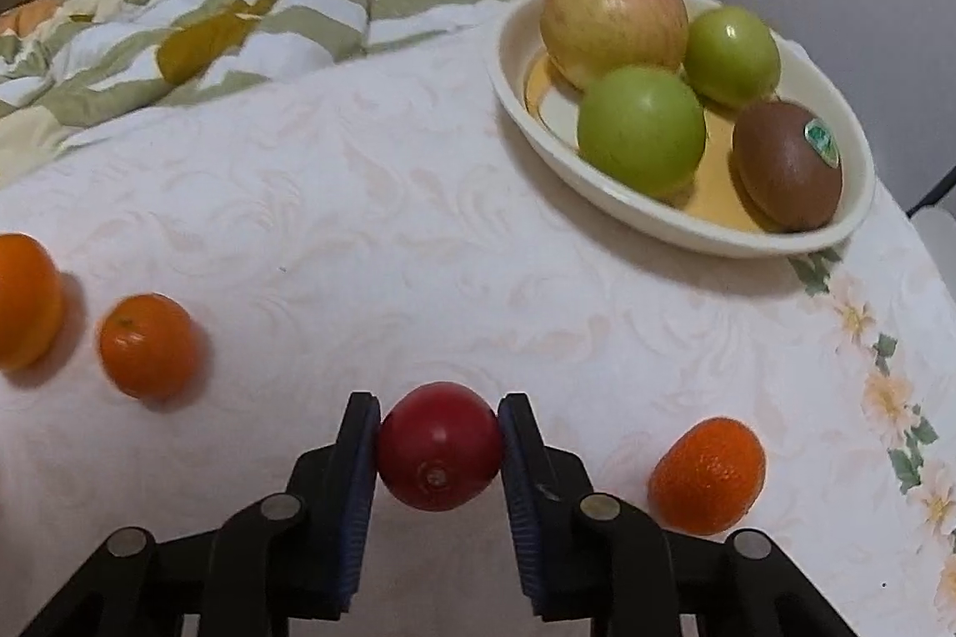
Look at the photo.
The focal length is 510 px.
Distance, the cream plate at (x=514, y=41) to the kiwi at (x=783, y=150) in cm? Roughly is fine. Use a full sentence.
The cream plate at (x=514, y=41) and the kiwi at (x=783, y=150) are 14 cm apart.
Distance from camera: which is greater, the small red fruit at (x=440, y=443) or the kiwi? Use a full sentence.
Of the small red fruit at (x=440, y=443) and the kiwi, the more distant from the viewpoint is the kiwi.
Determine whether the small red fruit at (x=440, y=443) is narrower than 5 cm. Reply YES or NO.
YES
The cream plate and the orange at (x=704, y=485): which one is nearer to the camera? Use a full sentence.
Comparing how far the cream plate and the orange at (x=704, y=485) are from the camera, the nearer is the orange.
